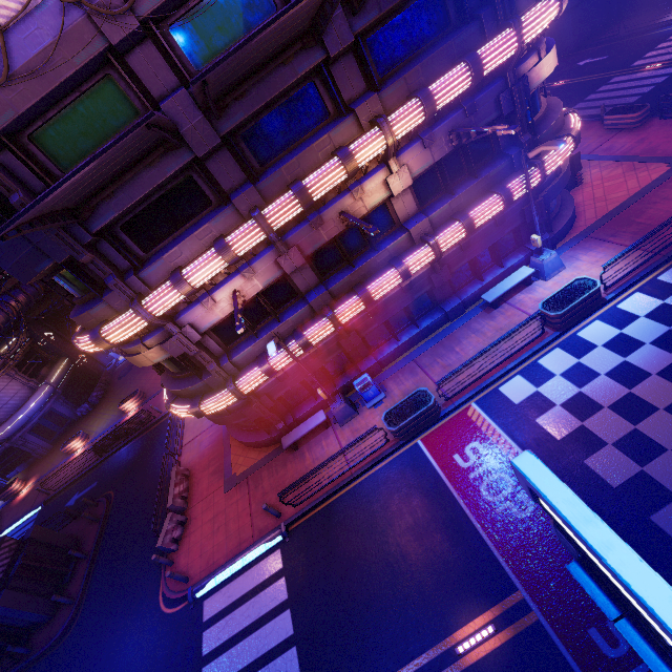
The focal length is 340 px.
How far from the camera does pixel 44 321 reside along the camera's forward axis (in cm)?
3675

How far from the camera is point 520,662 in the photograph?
8055 millimetres

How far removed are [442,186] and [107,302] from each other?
43.9 feet

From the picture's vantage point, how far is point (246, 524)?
48.2 feet

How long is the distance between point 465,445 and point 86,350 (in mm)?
14611

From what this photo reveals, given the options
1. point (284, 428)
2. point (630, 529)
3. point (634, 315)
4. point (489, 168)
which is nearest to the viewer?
point (630, 529)

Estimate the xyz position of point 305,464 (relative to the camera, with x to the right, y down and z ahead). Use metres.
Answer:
(-1.41, 5.85, 15.27)

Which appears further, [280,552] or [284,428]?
[284,428]

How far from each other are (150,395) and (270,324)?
68.7 feet

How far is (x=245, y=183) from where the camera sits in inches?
450

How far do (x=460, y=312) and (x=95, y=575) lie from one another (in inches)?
919

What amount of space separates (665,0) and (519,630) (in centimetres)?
4836

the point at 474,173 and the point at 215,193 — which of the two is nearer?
the point at 215,193

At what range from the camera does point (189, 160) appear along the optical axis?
10.4 meters

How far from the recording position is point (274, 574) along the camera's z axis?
12.7m

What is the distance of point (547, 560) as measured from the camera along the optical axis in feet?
29.6

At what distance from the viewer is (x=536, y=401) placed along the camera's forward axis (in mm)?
12055

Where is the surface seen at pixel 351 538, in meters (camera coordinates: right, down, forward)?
(0.55, 7.30, 12.14)

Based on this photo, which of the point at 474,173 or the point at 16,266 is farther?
the point at 474,173

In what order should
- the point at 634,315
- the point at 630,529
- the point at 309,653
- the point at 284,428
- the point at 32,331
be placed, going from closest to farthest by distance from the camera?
the point at 630,529 → the point at 309,653 → the point at 634,315 → the point at 284,428 → the point at 32,331

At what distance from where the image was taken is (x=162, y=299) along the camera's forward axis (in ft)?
36.9

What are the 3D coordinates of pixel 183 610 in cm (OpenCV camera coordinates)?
(-621, 1115, 1365)

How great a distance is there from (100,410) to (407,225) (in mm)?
34654
